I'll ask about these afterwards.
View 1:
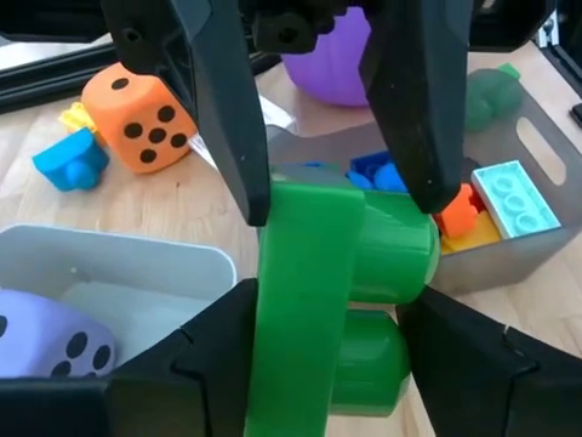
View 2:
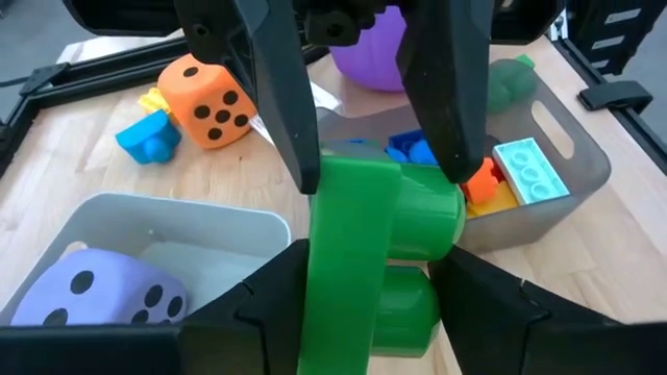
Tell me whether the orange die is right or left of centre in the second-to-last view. left
